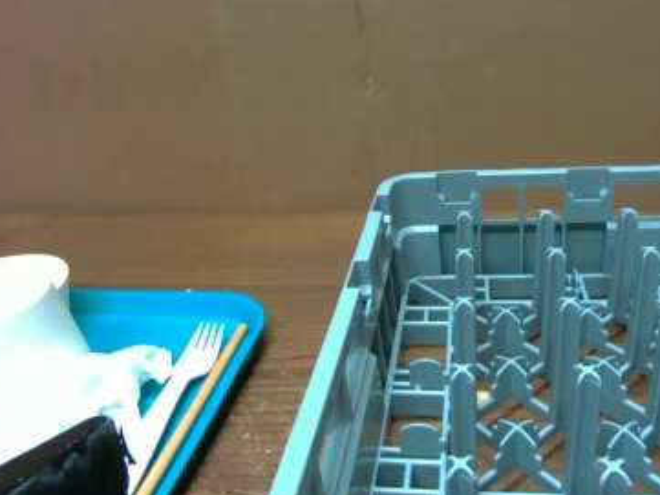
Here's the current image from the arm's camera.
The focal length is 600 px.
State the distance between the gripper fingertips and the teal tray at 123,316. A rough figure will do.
Measured from the fingertips, the teal tray at 123,316 is 44 centimetres away.
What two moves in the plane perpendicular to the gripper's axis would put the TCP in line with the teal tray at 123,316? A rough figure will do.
The alignment correction needed for the teal tray at 123,316 in the gripper's own frame is 23 centimetres to the left and 19 centimetres down.
